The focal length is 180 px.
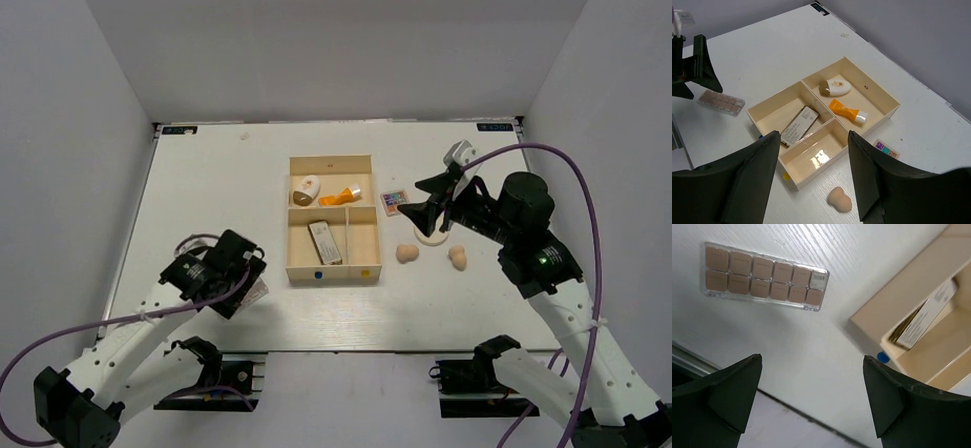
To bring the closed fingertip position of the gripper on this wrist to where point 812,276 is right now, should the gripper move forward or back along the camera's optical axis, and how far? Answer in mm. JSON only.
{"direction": "forward", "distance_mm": 59}

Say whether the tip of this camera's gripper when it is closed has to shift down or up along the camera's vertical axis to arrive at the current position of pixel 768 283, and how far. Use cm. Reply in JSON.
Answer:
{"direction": "up", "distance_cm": 7.5}

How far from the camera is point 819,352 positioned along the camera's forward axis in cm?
28.0

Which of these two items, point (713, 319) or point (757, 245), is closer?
point (757, 245)

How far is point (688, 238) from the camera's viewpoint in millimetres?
166

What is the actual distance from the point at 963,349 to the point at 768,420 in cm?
33.6

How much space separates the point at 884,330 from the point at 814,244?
0.412ft

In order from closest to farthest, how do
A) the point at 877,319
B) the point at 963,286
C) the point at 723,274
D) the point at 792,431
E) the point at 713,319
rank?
the point at 723,274 → the point at 713,319 → the point at 877,319 → the point at 963,286 → the point at 792,431

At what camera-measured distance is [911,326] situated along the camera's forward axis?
0.295 m

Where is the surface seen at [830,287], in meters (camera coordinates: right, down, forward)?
(0.017, -0.065, 0.235)

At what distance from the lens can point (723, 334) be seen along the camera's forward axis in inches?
8.59

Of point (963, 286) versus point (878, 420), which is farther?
point (963, 286)

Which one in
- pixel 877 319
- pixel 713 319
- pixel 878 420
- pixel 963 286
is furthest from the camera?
pixel 963 286

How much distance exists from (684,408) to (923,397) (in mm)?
85

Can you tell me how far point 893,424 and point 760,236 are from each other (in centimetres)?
19.7

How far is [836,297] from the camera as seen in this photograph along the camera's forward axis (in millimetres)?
244

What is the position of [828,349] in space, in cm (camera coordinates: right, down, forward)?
(1.7, 1.8, 28.2)

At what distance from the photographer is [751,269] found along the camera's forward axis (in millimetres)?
186

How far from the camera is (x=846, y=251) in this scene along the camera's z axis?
0.719 feet

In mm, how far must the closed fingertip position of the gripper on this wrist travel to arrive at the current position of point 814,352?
127

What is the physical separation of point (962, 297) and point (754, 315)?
1.072 ft

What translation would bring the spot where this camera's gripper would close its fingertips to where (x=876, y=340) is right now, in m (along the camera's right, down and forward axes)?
(0.073, -0.014, 0.063)

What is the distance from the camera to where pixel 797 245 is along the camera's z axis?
0.198 meters

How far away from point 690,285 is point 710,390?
0.498ft

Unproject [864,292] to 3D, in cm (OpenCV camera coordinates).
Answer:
(6.4, -6.3, 25.4)

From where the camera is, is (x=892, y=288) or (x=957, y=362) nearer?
(x=892, y=288)

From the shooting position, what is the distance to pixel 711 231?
169 millimetres
